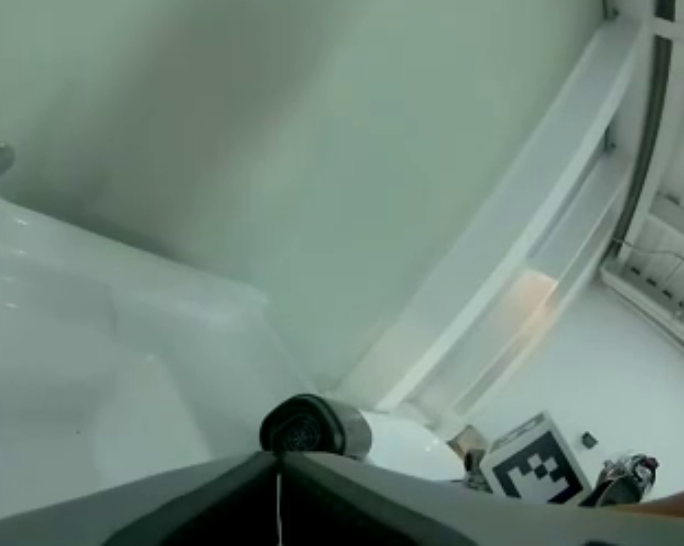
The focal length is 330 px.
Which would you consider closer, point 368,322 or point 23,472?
point 23,472

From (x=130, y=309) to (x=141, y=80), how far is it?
31.0 cm

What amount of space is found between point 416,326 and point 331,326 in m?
0.369

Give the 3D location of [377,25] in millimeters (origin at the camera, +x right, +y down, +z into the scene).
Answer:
(82, -453, 548)

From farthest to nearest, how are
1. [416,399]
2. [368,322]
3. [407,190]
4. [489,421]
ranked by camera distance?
[489,421], [416,399], [368,322], [407,190]

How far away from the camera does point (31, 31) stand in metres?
0.235

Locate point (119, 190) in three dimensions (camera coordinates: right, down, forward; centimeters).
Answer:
(-32.5, -13.0, 41.7)

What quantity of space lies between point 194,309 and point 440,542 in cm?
44.8

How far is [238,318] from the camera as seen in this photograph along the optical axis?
1.647 feet

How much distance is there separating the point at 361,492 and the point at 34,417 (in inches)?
13.06

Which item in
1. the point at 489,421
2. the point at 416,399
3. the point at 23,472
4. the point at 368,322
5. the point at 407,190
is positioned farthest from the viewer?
the point at 489,421

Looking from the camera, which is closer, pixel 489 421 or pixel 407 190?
pixel 407 190

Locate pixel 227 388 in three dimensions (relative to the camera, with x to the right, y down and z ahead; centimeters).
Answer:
(-13.6, 14.2, 37.1)

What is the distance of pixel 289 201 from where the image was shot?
0.644 m

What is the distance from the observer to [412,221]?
0.967m

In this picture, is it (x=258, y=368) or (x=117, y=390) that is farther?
(x=258, y=368)

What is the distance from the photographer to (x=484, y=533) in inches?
2.19

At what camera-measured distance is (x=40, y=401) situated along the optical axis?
0.217 metres

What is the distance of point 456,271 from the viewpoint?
119.9 cm

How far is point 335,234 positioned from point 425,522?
74.3cm

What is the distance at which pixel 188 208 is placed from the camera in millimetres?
510

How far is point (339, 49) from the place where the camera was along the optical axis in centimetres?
53.0

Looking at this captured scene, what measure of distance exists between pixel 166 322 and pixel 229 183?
27.3cm
